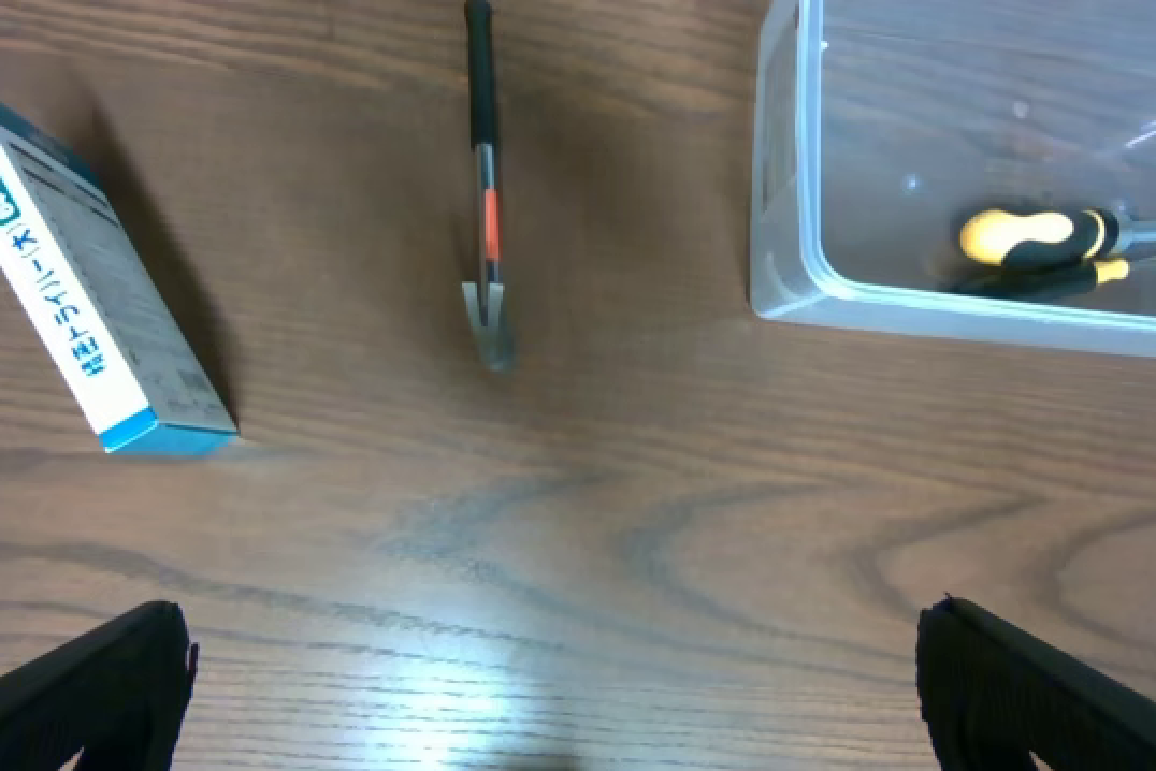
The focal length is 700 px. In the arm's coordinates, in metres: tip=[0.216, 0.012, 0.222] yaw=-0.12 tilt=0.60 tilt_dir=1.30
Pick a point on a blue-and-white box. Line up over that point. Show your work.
Blue-and-white box: pixel (35, 200)
Where the gripper would land: (523, 529)
Offset right in the picture: about -0.182 m
Offset up in the picture: about 0.121 m
Picture right, in the arm's axes = (cos(yaw), sin(yaw)) = (cos(-0.12), sin(-0.12)) = (0.993, -0.120)
Picture up, in the arm's axes = (-sin(yaw), cos(yaw)) = (0.120, 0.993)
Move = offset right * picture right + offset up * picture up = -0.182 * (0.993, -0.120) + 0.121 * (0.120, 0.993) = (-0.166, 0.142) m
Goal = tip + move = (0.216, 0.012) + (-0.166, 0.142) = (0.050, 0.154) m
Distance to move = sqrt((-0.166)^2 + 0.142^2) = 0.218 m
Lined up to begin with (within 0.02 m)? 0.218 >= 0.02, so no
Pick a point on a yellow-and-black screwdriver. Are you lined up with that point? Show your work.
Yellow-and-black screwdriver: pixel (1047, 239)
Where the gripper would land: (523, 529)
Offset right in the picture: about 0.256 m
Offset up in the picture: about 0.143 m
Picture right, in the arm's axes = (cos(yaw), sin(yaw)) = (cos(-0.12), sin(-0.12)) = (0.993, -0.120)
Picture up, in the arm's axes = (-sin(yaw), cos(yaw)) = (0.120, 0.993)
Move = offset right * picture right + offset up * picture up = 0.256 * (0.993, -0.120) + 0.143 * (0.120, 0.993) = (0.271, 0.111) m
Goal = tip + move = (0.216, 0.012) + (0.271, 0.111) = (0.487, 0.123) m
Distance to move = sqrt(0.271^2 + 0.111^2) = 0.293 m
Lined up (within 0.02 m)? 0.293 >= 0.02, so no
